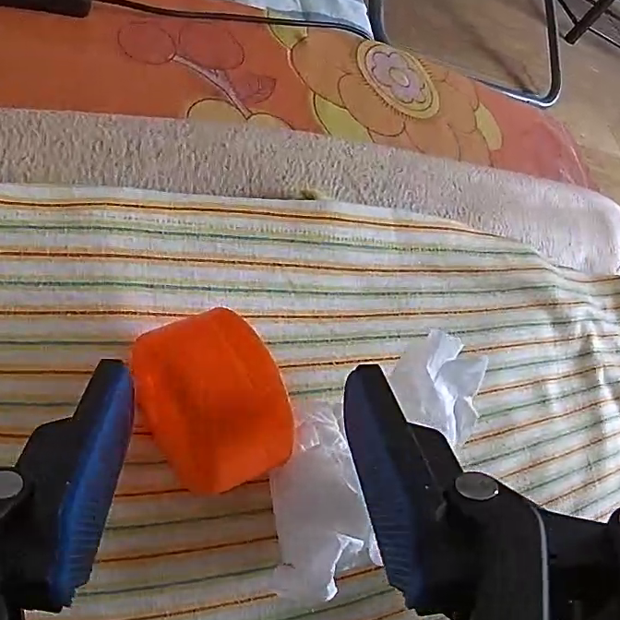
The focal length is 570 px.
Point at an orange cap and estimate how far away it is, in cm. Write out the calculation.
Position in the image: (209, 385)
Opposite edges: (179, 320), (249, 480)
Apparent size = √((249 − 179)² + (480 − 320)²) = 175 px
Real size ≈ 4.2 cm
Distance from the camera = focal length × real size ÷ apparent size = 570 × 4.2 ÷ 175 = 13.7 cm
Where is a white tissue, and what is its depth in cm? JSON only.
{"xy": [322, 522], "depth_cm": 13.0}
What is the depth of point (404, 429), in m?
0.091
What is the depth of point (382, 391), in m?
0.103
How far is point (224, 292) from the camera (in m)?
0.180
